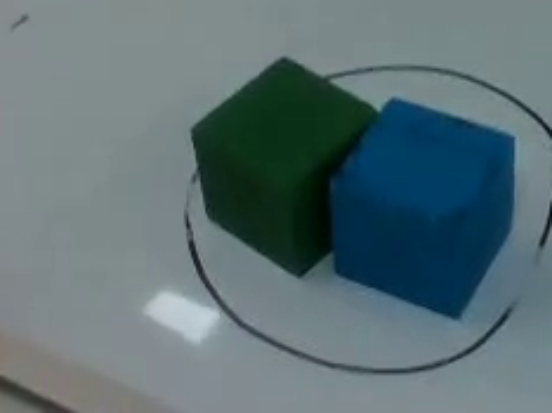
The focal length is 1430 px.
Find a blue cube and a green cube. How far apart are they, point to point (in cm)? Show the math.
Blue cube: pixel (423, 194), depth ≈ 49.4 cm
Green cube: pixel (270, 147), depth ≈ 51.7 cm
Gap in the image plane ≈ 5.7 cm
Depth gap = 51.7 − 49.4 = 2.3 cm
Total distance = √(gap in the image plane² + depth gap²) = √(5.7² + 2.3²) = 6.1 cm
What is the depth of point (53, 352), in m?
0.521
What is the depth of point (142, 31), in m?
0.649
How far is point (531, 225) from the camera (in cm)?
55.3
